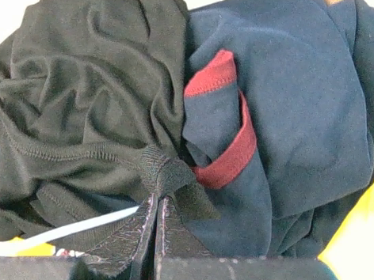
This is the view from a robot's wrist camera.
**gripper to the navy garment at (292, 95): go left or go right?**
Right, as far as I can tell.

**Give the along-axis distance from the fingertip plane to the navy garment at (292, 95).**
Estimated 9.4 centimeters.

